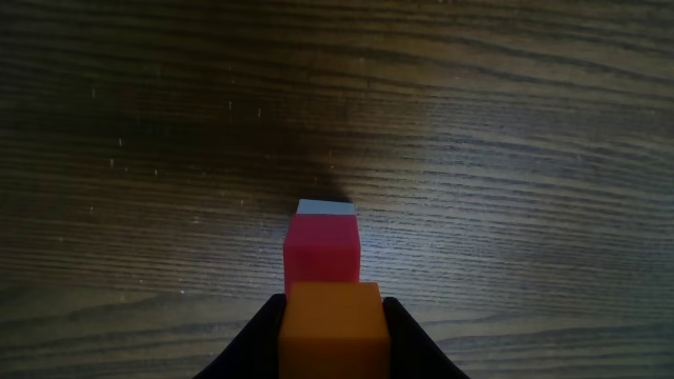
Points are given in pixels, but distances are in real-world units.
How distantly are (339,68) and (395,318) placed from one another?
0.105 m

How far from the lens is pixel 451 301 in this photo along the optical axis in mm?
179

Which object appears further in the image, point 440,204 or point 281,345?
point 440,204

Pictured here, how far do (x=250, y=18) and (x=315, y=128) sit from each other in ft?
0.172

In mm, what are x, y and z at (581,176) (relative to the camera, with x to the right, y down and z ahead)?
(119, -7, 159)

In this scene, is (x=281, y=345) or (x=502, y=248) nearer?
(x=281, y=345)

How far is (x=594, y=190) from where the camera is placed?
0.529 feet

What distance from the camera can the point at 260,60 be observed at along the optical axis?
145mm

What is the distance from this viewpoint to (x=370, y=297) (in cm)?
9.2

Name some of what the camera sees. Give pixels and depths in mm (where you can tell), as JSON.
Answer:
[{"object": "red cube", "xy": [320, 251], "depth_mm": 115}, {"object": "orange cube", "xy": [329, 337], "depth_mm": 78}, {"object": "white cube", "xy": [323, 206]}]

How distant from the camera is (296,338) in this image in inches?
3.09

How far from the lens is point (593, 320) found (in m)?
0.183

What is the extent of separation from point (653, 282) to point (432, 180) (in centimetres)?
13.2

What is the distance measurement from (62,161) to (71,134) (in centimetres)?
1.4

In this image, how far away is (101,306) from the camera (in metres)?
0.180

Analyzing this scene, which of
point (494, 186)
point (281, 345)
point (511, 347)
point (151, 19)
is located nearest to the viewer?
point (281, 345)

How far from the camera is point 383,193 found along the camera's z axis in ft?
0.531

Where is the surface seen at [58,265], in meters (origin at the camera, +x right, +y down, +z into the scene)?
(-0.139, 0.039, 0.173)
